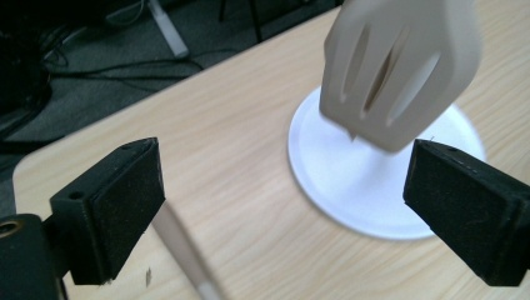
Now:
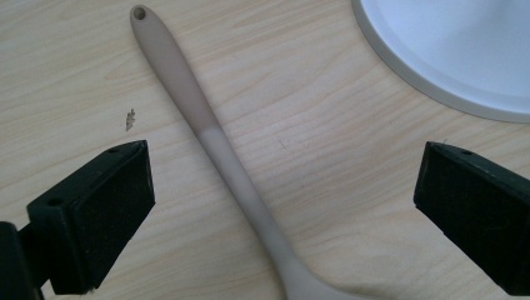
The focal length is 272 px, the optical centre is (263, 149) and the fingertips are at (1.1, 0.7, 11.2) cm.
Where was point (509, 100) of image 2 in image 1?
[396, 229]
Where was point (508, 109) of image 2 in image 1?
[396, 236]
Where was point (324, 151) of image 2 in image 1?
[282, 283]
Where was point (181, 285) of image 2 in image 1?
out of view
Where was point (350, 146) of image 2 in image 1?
[299, 276]
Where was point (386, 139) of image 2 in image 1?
[323, 267]
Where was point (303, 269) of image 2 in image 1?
out of view
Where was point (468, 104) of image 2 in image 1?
[371, 235]
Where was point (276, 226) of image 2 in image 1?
out of view
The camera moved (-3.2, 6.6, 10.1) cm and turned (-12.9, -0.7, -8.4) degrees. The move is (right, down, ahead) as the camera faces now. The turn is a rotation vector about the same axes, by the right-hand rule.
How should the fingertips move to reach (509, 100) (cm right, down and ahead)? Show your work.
Match in image 1: (396, 229)
Lens distortion: small
With the camera's turn undone = (396, 229) rotated by (12.9, 0.7, 8.4) degrees = (386, 184)
Disparity in x = 386 - 509 = -123 px
Pixels from centre = 386 - 263 = 123 px
Depth = (focal length * move right - pixels from centre * move ahead) / disparity = (272 * (-3.2) - 123 * 10.1) / (-123) = (-870.4 - 1242.3) / (-123) = -2112.7 / (-123) = 17.2 cm
Right of the camera ≈ 15.8 cm
Down from the camera ≈ -3.1 cm
Offset = (right, down, depth) - fingertips = (15.8, -3.1, 17.2) - (1.1, 0.7, 11.2) = (14.7, -3.8, 6.0) cm
Between the fingers? no
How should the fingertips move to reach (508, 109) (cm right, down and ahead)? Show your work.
Match in image 1: (396, 236)
Lens distortion: small
With the camera's turn undone = (396, 236) rotated by (12.9, 0.7, 8.4) degrees = (384, 190)
Disparity in x = 384 - 508 = -124 px
Pixels from centre = 384 - 263 = 121 px
Depth = (focal length * move right - pixels from centre * move ahead) / disparity = (272 * (-3.2) - 121 * 10.1) / (-124) = (-870.4 - 1222.1) / (-124) = -2092.5 / (-124) = 16.9 cm
Right of the camera ≈ 15.4 cm
Down from the camera ≈ -2.5 cm
Offset = (right, down, depth) - fingertips = (15.4, -2.5, 16.9) - (1.1, 0.7, 11.2) = (14.3, -3.2, 5.7) cm
Between the fingers? no
